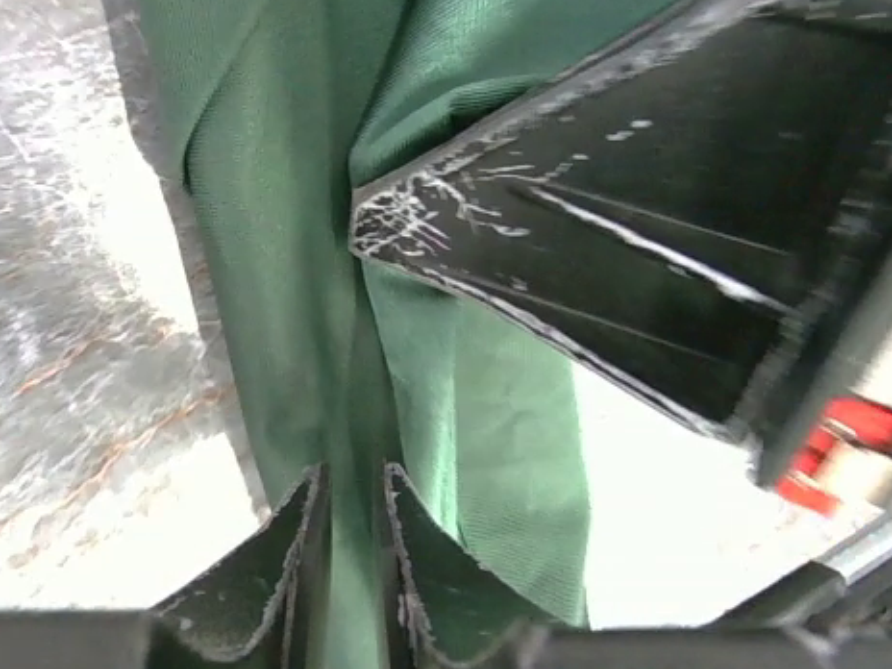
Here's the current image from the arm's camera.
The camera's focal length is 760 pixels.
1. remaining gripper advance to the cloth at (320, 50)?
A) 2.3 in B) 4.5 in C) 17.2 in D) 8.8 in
A) 2.3 in
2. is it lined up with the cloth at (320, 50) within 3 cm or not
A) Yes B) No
B) No
